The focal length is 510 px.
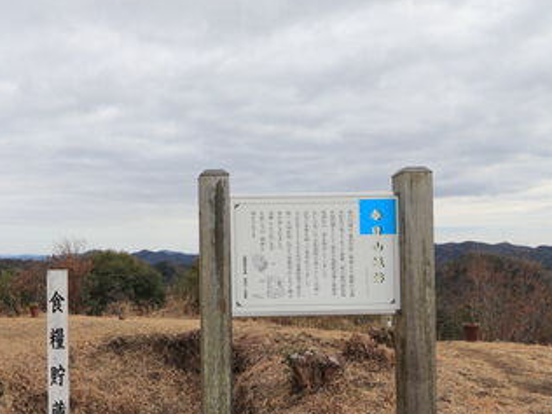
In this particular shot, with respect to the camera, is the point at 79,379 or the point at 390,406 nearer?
the point at 390,406

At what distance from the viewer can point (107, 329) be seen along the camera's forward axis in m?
8.68

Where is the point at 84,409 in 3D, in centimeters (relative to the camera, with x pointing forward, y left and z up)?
(583, 236, -251)

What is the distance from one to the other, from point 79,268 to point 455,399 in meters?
13.4

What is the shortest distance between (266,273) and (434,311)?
3.14 feet

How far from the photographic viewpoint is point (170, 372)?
7531 millimetres

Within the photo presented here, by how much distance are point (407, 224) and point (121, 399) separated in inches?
193

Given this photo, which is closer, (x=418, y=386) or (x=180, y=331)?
(x=418, y=386)

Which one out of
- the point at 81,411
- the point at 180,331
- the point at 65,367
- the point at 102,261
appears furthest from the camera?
the point at 102,261

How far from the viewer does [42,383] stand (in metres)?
5.82

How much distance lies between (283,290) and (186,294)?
11914mm

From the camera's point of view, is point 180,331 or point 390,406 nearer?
point 390,406

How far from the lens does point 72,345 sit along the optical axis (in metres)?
7.51

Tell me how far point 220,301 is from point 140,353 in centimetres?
592

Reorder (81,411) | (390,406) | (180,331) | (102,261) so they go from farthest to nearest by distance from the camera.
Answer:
(102,261) > (180,331) > (81,411) > (390,406)

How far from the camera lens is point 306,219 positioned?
9.14ft

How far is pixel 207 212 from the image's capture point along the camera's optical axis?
261cm

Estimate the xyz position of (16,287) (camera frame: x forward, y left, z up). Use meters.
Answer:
(15.06, 8.28, -2.54)

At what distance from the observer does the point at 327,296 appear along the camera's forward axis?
8.89 feet

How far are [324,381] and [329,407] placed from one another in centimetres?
61

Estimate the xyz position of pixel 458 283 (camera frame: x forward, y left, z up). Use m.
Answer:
(21.30, -6.82, -3.10)

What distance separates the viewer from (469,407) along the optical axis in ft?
16.5

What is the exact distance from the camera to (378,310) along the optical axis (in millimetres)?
2821
